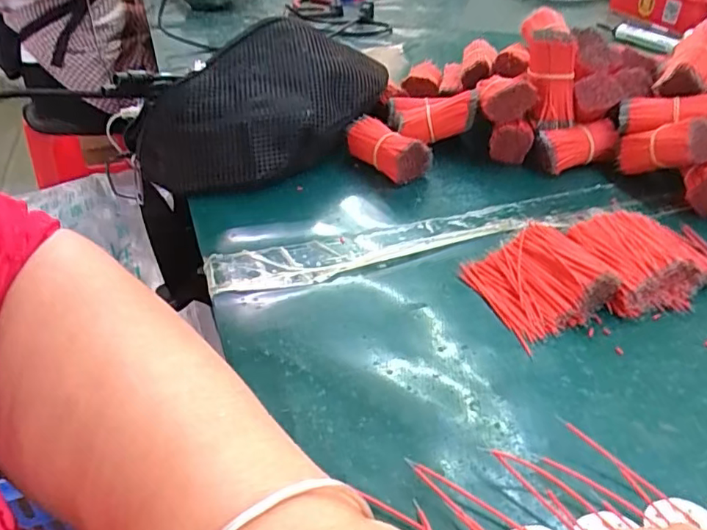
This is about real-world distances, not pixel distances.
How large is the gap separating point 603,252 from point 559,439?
0.141 metres

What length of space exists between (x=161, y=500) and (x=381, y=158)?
336 millimetres

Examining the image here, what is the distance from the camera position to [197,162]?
1.474ft

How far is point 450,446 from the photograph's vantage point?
0.257m

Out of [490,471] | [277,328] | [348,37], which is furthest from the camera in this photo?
[348,37]

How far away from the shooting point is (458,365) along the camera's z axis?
29.7cm

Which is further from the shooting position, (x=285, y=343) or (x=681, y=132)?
(x=681, y=132)

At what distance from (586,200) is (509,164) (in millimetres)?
73

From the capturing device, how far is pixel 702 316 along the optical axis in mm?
329

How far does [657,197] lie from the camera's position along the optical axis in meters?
0.438

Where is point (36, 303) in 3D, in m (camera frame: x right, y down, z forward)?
(-0.129, 0.016, 0.224)

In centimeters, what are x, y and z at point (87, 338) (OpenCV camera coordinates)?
(-10.3, 2.8, 21.5)

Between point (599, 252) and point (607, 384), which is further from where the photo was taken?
point (599, 252)

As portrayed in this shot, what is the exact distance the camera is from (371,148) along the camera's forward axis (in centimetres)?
46.3

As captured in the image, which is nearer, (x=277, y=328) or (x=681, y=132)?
(x=277, y=328)

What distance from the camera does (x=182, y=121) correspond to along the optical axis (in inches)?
17.23

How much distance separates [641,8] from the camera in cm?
81.1

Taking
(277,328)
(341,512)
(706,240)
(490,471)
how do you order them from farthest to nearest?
(706,240) → (277,328) → (490,471) → (341,512)

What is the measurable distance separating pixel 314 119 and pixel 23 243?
0.875 feet

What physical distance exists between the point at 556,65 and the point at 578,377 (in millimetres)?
268

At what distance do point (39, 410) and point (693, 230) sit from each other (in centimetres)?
41.2

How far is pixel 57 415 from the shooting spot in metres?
0.198

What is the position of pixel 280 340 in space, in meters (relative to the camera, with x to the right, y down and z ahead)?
(-0.040, 0.042, 0.310)
